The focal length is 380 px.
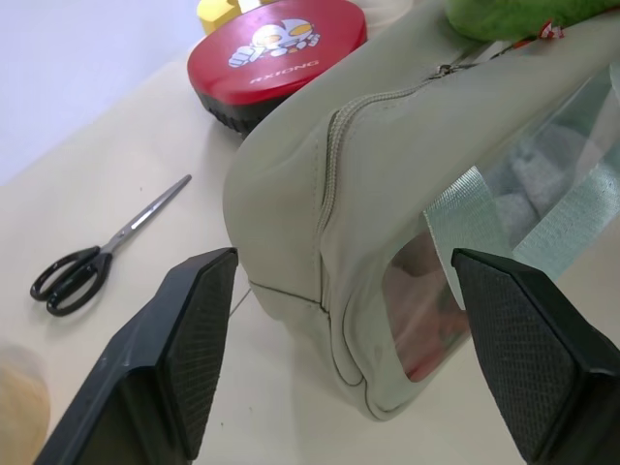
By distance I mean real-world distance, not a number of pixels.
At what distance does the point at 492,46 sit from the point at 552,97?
4.5 centimetres

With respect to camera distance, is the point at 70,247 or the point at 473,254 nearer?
the point at 473,254

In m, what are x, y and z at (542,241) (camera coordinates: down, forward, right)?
(0.004, 0.192, 0.118)

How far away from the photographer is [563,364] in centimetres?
6.1

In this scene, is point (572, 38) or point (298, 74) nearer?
point (572, 38)

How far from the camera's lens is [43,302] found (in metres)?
0.32

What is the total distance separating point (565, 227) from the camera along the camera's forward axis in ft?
0.63

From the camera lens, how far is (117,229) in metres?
0.35

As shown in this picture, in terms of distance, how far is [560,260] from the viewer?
0.19 m

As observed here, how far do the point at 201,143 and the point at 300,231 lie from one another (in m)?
0.31

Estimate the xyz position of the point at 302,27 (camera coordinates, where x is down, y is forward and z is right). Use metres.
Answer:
(-0.207, 0.381, -0.008)

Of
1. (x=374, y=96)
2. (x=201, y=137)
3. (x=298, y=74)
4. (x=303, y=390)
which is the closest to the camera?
(x=374, y=96)

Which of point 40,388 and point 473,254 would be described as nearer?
point 473,254

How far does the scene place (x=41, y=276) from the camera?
1.079ft

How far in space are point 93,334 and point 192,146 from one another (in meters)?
0.21

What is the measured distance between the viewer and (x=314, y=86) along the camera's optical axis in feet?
0.52

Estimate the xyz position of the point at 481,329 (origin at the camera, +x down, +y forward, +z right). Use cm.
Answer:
(2.2, 8.9, 4.0)

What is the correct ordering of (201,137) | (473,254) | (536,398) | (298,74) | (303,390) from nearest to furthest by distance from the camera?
1. (536,398)
2. (473,254)
3. (303,390)
4. (298,74)
5. (201,137)

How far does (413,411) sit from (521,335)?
6.00 inches

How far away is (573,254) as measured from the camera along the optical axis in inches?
7.48

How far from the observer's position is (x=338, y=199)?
12.5 centimetres

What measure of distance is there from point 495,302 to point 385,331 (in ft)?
0.25

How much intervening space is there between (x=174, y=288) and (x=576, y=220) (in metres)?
0.20
